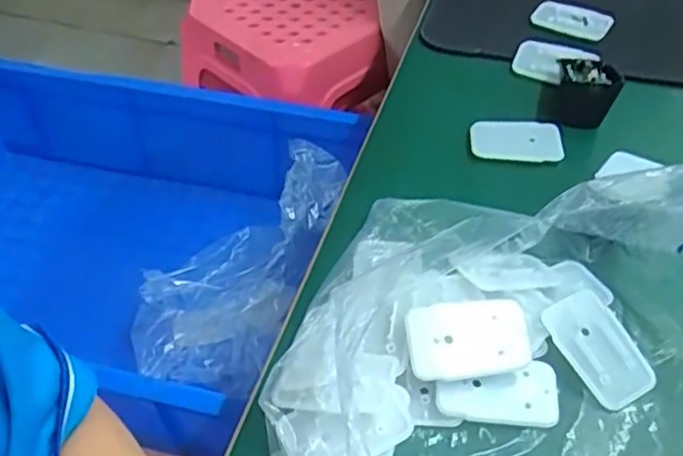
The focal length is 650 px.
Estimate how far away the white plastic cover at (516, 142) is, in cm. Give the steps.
Opposite edges: (469, 143), (562, 143)
Actual size ≈ 7.3 cm
Apparent size = 562 - 469 = 93 px
Distance from the camera = focal length · actual size / apparent size = 650 · 7.3 / 93 = 51.0 cm
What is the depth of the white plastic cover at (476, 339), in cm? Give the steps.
Opposite edges: (408, 346), (528, 333)
Actual size ≈ 7.0 cm
Apparent size = √((528 - 408)² + (346 - 333)²) = 121 px
Distance from the camera = focal length · actual size / apparent size = 650 · 7.0 / 121 = 37.6 cm
